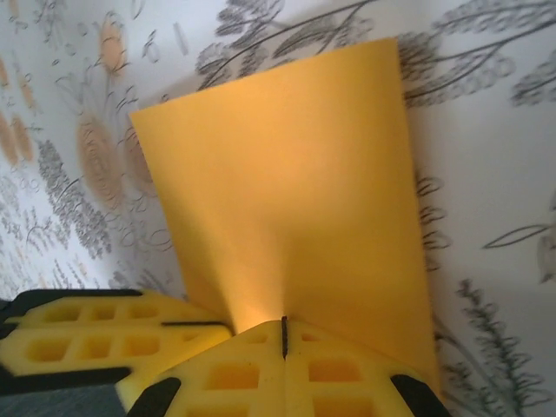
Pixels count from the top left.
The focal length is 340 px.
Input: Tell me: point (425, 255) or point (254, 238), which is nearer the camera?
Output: It's point (425, 255).
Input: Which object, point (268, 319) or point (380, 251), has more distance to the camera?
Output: Point (268, 319), I'd say.
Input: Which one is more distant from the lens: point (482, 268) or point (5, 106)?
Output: Farther: point (5, 106)
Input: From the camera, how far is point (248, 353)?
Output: Maybe 72 mm.
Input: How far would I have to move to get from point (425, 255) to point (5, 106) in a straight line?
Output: Close to 262 mm.
